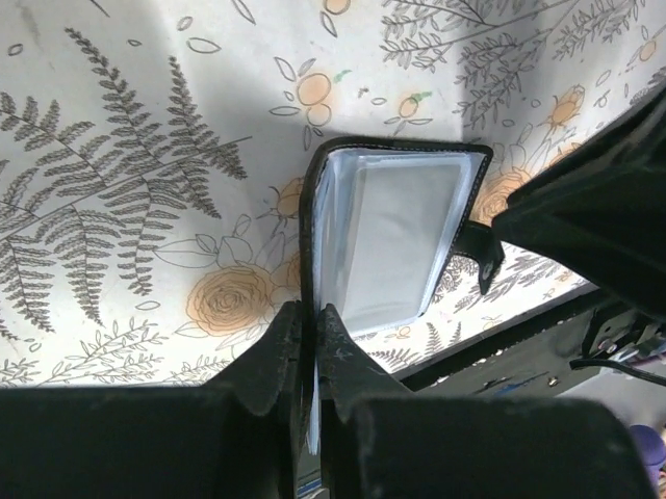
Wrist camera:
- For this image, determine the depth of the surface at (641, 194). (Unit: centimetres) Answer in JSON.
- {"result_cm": 14.8}
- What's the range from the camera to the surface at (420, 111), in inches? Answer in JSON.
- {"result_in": 7.3}
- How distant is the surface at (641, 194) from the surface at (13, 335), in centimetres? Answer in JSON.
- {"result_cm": 23.0}
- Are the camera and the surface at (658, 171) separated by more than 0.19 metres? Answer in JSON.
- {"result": false}
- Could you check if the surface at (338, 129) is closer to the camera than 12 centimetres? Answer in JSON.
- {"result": false}
